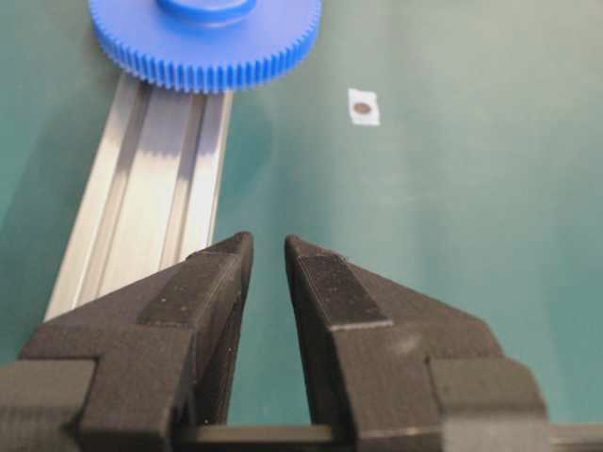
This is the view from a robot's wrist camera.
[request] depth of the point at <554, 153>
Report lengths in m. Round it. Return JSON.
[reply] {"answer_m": 0.38}
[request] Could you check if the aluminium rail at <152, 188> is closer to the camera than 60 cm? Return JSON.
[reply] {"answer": true}
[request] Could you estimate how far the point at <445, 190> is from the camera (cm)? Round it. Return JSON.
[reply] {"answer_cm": 35}
